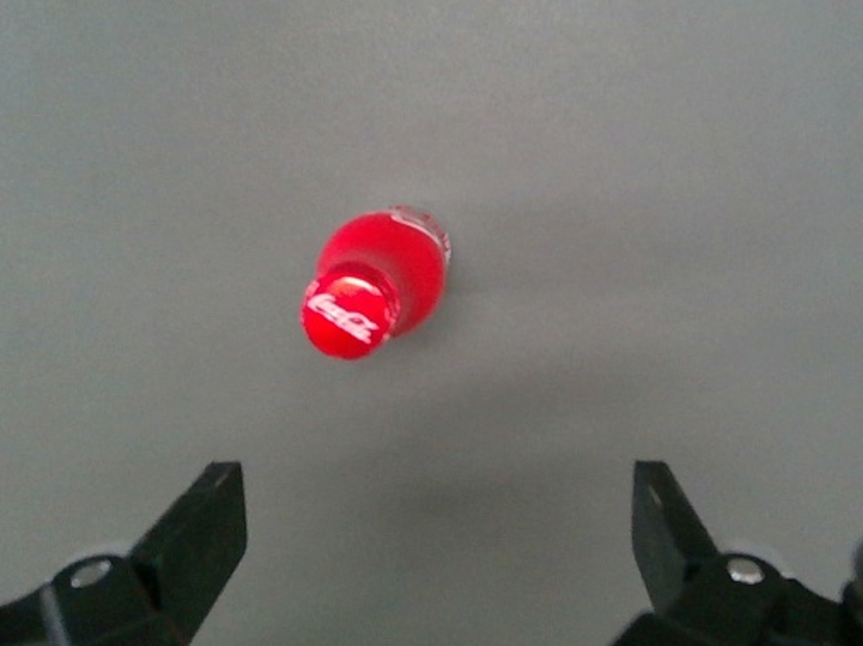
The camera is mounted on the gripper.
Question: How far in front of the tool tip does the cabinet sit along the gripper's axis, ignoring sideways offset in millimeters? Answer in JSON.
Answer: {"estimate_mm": null}

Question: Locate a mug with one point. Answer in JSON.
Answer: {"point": null}

